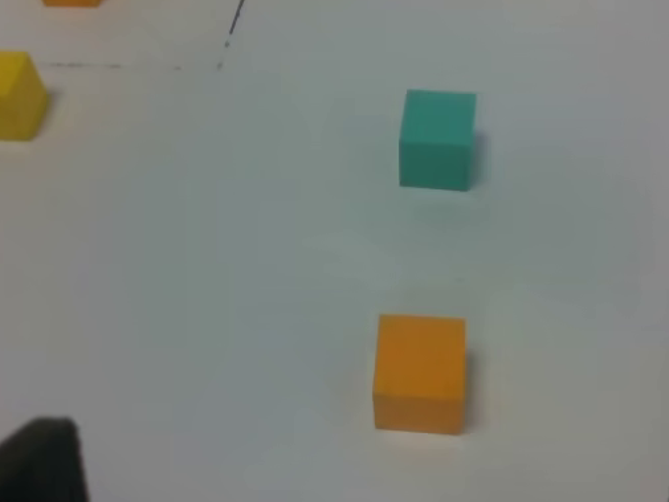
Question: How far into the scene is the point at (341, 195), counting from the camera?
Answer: About 467 millimeters from the camera.

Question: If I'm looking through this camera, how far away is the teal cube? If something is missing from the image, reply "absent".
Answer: Roughly 440 millimeters from the viewpoint.

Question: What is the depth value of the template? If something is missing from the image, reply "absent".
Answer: absent

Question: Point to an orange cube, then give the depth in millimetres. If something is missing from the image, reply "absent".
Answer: (420, 372), 356 millimeters

